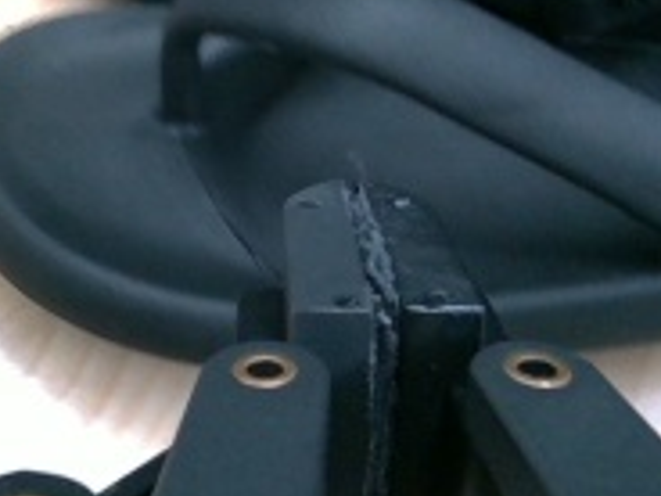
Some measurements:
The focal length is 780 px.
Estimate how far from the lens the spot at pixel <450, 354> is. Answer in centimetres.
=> 8.5 cm
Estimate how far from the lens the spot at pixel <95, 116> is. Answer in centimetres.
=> 18.7 cm
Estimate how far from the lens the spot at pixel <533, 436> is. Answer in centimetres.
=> 6.8 cm
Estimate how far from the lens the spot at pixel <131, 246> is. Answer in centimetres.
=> 17.2 cm
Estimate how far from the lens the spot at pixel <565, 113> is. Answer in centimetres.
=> 16.7 cm
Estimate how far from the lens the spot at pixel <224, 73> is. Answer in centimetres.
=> 20.1 cm
